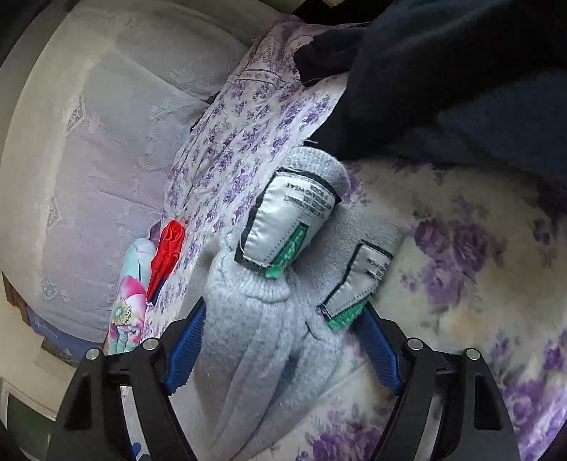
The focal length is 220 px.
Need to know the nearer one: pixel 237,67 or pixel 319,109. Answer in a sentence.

Pixel 319,109 is in front.

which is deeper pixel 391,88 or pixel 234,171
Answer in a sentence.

Pixel 234,171 sits farther back.

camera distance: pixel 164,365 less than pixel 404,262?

Yes.

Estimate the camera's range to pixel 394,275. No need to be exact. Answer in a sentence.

It's 98 mm away.

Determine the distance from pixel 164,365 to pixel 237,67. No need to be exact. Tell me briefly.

About 784 mm.

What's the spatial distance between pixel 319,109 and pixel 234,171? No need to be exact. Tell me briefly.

Approximately 235 mm.

